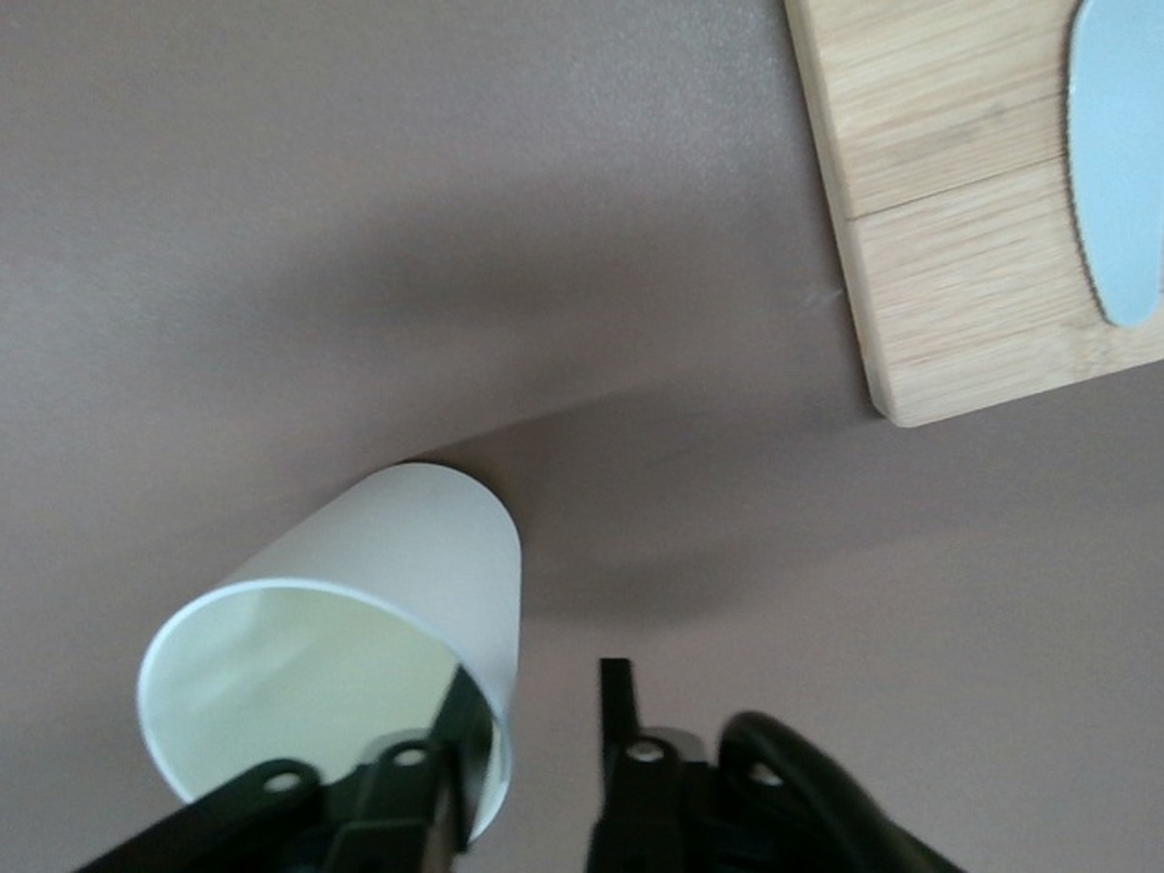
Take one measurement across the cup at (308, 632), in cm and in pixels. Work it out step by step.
Real size: about 6.7 cm
Edges: (174, 615), (515, 659)
Apparent size = sqrt((515 - 174)^2 + (659 - 615)^2) = 344 px
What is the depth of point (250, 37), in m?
0.17
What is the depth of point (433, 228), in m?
0.18
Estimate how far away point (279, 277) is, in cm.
18.9
